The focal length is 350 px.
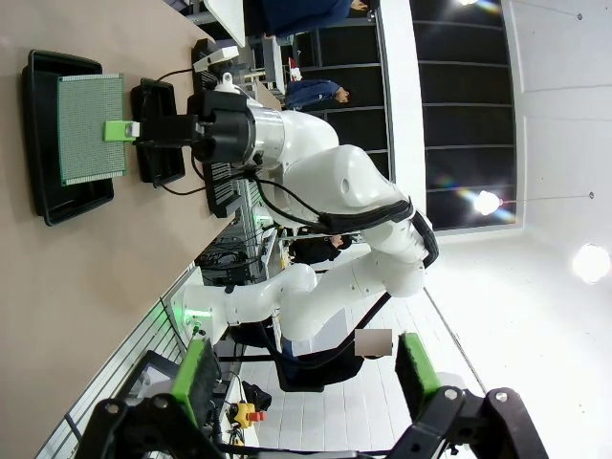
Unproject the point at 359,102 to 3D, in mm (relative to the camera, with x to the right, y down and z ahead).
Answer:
(876, -2187, 5429)

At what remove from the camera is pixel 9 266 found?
0.25m

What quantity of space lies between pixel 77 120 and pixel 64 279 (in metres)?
0.18

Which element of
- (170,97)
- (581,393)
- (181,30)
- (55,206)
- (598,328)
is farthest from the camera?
(598,328)

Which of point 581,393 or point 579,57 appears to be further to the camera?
point 579,57

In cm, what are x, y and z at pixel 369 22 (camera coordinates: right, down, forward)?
(105.4, -353.4, 495.4)

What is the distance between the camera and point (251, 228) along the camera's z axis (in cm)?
190.5

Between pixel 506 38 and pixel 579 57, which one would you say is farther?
pixel 506 38

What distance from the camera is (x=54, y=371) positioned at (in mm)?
288

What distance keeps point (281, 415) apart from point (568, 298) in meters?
3.74

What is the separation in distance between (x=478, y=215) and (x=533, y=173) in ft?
4.25

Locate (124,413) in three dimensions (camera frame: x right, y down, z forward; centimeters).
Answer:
(-5.5, 5.5, 8.5)

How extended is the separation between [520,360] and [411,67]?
181.64 inches

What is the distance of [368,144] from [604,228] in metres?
3.97

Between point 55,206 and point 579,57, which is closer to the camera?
point 55,206

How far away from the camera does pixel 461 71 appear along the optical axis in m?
5.02

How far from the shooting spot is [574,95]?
356.1 cm

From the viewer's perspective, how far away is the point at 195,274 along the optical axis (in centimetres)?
105.6

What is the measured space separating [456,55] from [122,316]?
6168 millimetres

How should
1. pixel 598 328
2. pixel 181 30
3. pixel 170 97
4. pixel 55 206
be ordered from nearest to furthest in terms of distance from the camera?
pixel 55 206 → pixel 170 97 → pixel 181 30 → pixel 598 328

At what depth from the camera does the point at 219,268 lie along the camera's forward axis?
2265 mm

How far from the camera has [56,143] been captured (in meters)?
0.32

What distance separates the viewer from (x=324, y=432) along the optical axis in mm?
2615
